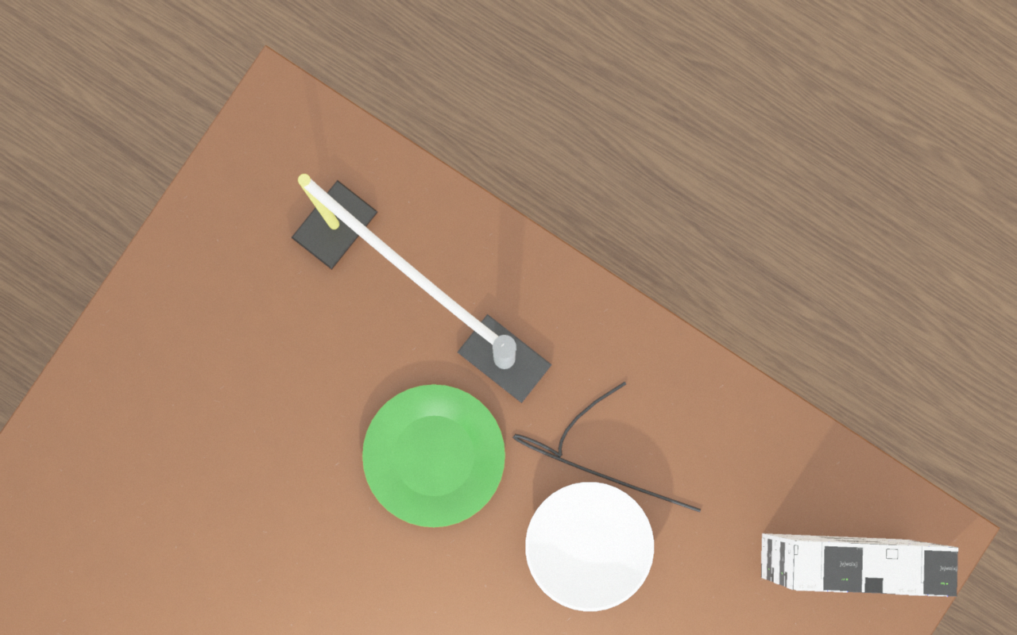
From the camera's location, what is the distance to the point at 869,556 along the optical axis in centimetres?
230.2

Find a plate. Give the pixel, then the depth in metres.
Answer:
[433,456], 2.598 metres

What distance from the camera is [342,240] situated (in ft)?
8.561

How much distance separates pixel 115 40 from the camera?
356.9 cm

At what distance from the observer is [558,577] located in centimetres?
257.6

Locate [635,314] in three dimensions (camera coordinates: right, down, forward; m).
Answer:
(0.167, -0.004, 2.617)

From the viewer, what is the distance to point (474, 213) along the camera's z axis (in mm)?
2628

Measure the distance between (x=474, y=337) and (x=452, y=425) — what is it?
0.392 feet

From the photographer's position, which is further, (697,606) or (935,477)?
(935,477)

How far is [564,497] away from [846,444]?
1.242ft

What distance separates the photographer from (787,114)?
140.14 inches

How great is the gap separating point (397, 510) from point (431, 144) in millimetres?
1125

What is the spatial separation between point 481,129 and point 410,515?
114.6 cm

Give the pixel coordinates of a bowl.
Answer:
(589, 546)

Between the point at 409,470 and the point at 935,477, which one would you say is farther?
the point at 935,477

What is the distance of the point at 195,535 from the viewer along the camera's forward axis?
2.593 m

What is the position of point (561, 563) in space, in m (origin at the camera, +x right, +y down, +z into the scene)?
(0.069, 0.321, 2.586)

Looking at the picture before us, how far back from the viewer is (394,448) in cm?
259.8
